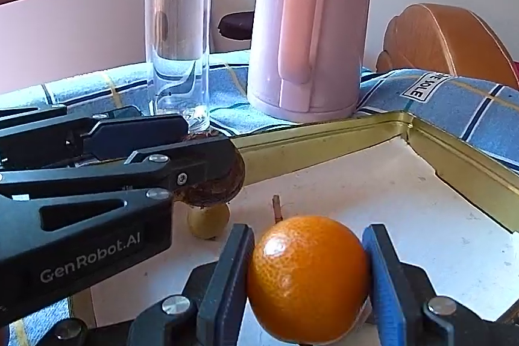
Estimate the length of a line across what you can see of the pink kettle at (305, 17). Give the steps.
Physical span ≈ 12.5 cm
Edges: (255, 12), (366, 23)
Apparent span = √((366 - 255)² + (23 - 12)²) = 112 px
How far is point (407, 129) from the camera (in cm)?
33.3
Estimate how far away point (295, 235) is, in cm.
9.9
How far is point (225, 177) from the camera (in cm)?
17.0
